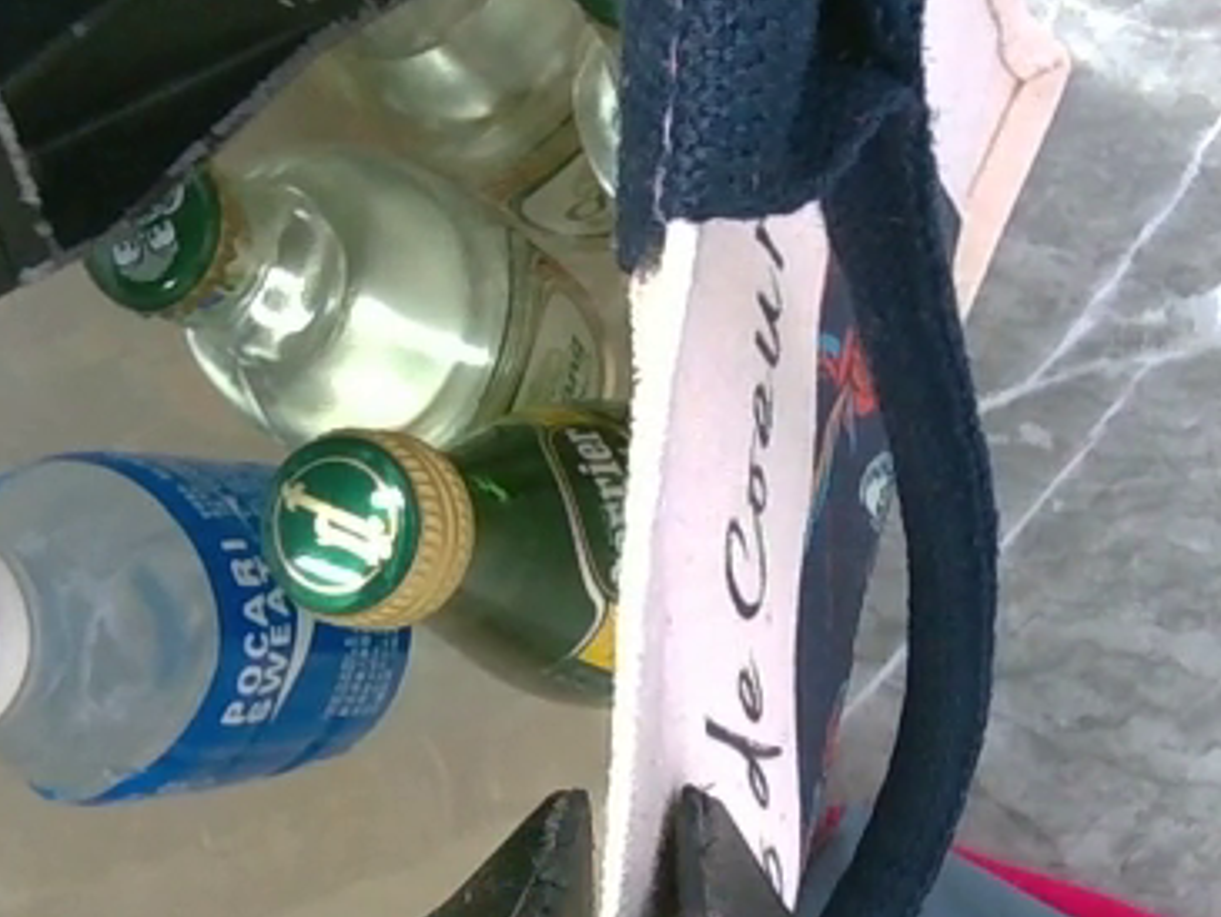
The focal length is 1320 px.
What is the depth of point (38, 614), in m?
0.198
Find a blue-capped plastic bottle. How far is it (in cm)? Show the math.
Position in the image: (98, 630)
Edges: (55, 460), (103, 801)
Span in the image = √((103 - 55)² + (801 - 460)²) = 344 px
Physical span ≈ 5.8 cm
Distance from the camera = focal length · physical span / span in the image = 1320 · 5.8 / 344 = 22.3 cm
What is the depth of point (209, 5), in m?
0.159
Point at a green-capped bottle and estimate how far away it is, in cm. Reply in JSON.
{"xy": [342, 289], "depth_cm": 23.6}
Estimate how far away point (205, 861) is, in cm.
27.3
